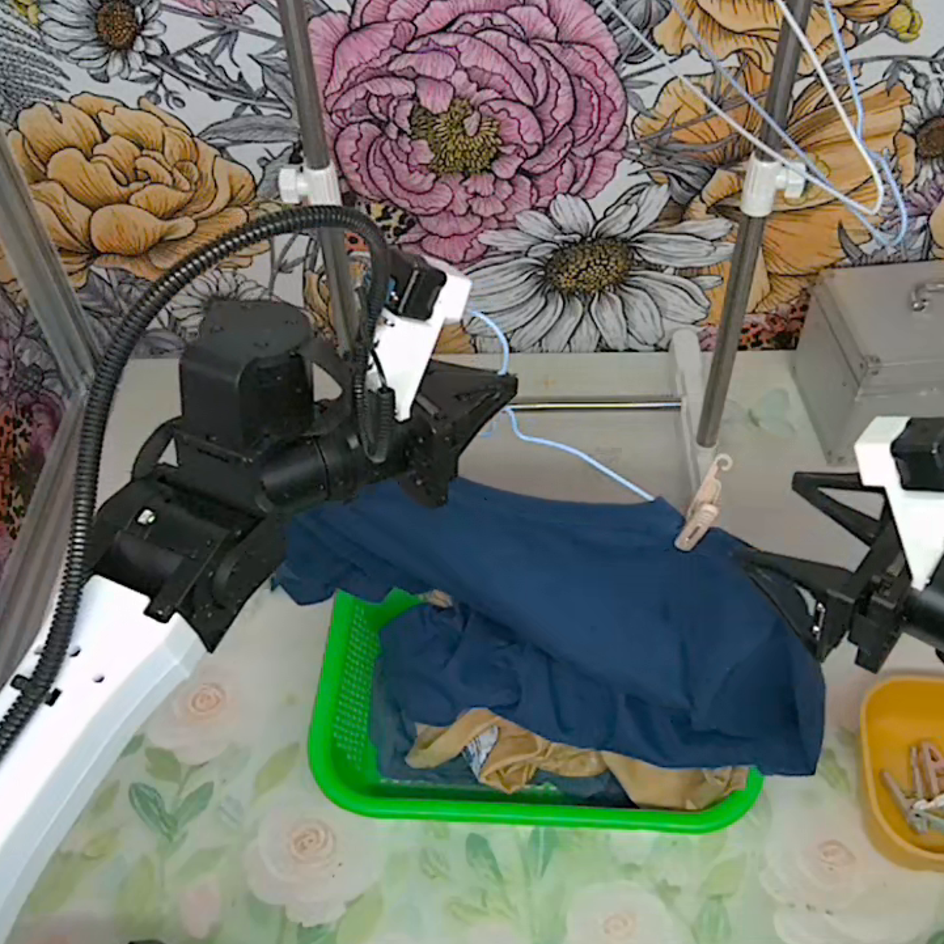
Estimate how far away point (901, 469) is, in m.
0.525
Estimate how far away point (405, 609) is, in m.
0.890
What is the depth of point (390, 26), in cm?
95.2
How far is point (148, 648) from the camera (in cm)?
46.2
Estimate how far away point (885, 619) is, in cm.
54.3
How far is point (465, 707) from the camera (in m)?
0.819
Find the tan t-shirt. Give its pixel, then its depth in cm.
(504, 761), 80.4 cm
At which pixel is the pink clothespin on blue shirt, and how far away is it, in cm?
(935, 771), 88.7 cm
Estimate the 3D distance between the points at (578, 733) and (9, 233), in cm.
81.1
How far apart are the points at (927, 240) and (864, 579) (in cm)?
73.8
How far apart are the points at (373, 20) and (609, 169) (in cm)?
28.6
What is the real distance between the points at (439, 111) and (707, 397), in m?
0.402
